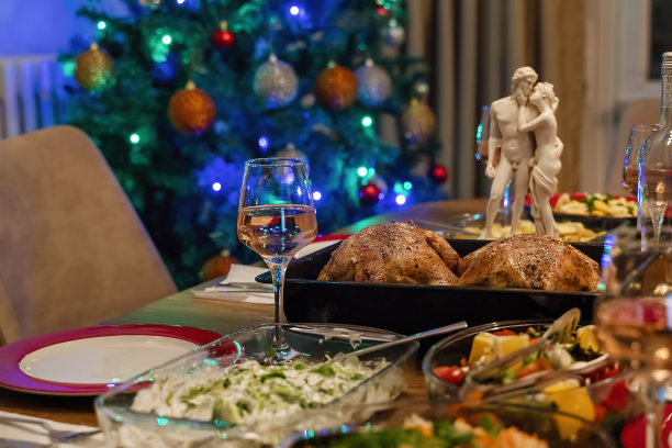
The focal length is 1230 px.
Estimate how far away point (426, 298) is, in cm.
127.2
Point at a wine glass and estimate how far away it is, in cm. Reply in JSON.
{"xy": [277, 224], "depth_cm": 130.8}
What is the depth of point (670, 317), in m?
0.935
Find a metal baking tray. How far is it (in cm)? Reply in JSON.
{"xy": [418, 299], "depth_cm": 127.7}
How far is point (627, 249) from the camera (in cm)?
97.3
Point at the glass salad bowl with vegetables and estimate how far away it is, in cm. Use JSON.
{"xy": [530, 370], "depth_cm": 109.2}
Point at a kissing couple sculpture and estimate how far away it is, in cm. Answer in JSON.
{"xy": [525, 150], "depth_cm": 162.3}
